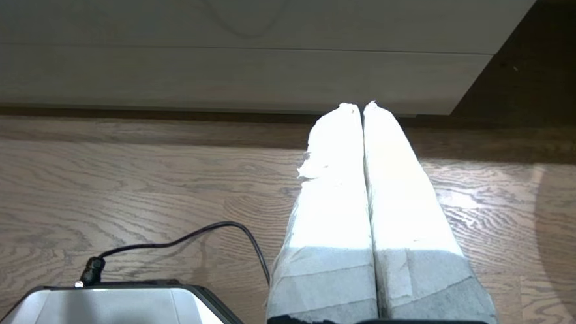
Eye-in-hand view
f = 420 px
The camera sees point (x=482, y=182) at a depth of 0.79 metres.
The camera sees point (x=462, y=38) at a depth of 0.49 metres.
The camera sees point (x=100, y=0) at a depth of 0.49 metres.
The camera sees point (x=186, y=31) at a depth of 0.54 metres.
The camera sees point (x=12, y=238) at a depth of 0.91 metres.
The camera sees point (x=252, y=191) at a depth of 0.86 metres.
